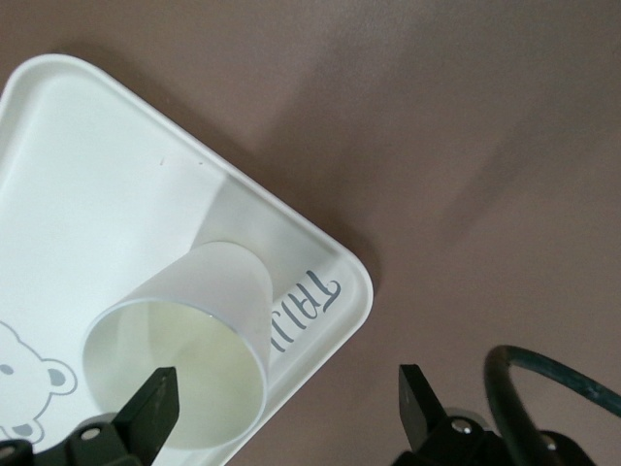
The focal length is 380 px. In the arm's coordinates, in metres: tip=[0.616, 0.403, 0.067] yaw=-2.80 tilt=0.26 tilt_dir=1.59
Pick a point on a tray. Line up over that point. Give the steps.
Tray: at (111, 191)
Where the gripper would land: (302, 295)
Offset right in the picture ≈ -0.106 m
Offset up in the picture ≈ 0.064 m
Picture right, in the arm's axes = (cos(yaw), sin(yaw)) = (cos(-2.80), sin(-2.80)) = (-0.942, -0.335)
Picture up, in the arm's axes = (-sin(yaw), cos(yaw)) = (0.335, -0.942)
Move = offset right * picture right + offset up * picture up = -0.106 * (-0.942, -0.335) + 0.064 * (0.335, -0.942) = (0.121, -0.025) m
Goal = tip + move = (0.616, 0.403) + (0.121, -0.025) = (0.737, 0.378) m
Distance to move = sqrt(0.121^2 + (-0.025)^2) = 0.124 m
Already lined up (within 0.02 m)? 0.124 >= 0.02, so no
